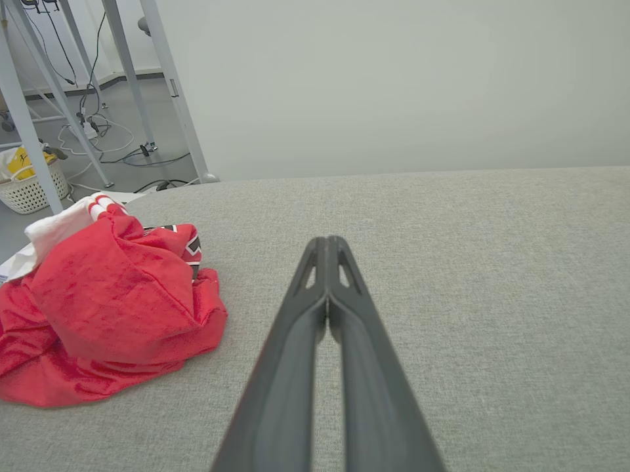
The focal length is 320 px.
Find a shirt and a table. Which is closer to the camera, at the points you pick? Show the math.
Shirt: at (92, 309), depth ~ 18.6 cm
Table: at (485, 294), depth ~ 26.2 cm
Depths: 18.6 < 26.2
Closer to the camera: shirt
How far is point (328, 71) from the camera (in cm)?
58.3
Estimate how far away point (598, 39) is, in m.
0.499
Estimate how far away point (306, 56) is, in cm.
57.1
